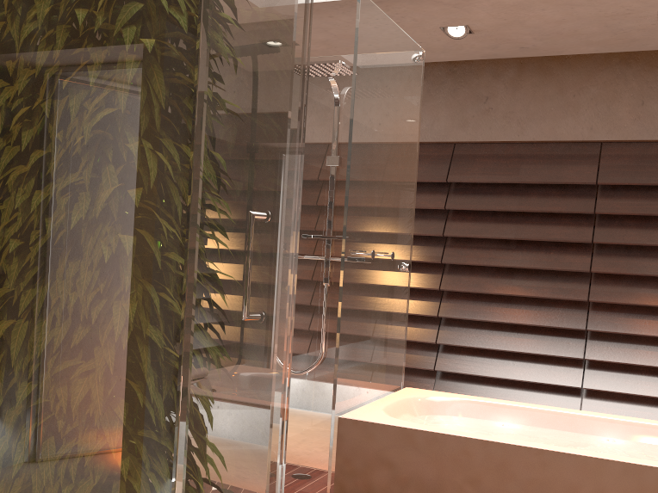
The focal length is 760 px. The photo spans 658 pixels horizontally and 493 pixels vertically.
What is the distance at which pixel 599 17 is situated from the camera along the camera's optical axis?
4176 mm

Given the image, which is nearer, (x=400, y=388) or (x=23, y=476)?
(x=23, y=476)

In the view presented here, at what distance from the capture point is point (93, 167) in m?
1.23

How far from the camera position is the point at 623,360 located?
192 inches

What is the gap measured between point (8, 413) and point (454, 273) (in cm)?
435

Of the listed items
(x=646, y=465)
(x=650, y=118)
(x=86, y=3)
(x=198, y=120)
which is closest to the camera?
(x=198, y=120)

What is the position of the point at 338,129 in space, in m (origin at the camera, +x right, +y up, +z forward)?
(0.05, 0.61, 4.03)

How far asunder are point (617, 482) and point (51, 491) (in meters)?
2.05

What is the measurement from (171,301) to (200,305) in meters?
0.04

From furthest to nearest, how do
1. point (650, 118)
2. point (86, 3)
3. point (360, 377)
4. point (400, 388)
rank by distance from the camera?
point (650, 118)
point (400, 388)
point (360, 377)
point (86, 3)

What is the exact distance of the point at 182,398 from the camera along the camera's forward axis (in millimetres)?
1151

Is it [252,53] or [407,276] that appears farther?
[407,276]

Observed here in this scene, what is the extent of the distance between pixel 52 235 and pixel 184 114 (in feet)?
1.04

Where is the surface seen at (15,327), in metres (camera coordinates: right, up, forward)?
(-0.54, -0.14, 1.29)

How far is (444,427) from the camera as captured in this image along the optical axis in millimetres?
3370

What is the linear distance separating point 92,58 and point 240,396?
0.61 meters

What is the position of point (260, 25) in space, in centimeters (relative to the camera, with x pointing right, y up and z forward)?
(-12, 37, 129)

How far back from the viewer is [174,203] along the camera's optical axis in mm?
1167

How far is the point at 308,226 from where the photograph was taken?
4102 mm

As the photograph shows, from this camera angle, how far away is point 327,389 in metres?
4.03

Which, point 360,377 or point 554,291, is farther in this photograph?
point 554,291

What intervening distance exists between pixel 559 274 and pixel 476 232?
61 centimetres

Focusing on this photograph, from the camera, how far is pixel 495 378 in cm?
528
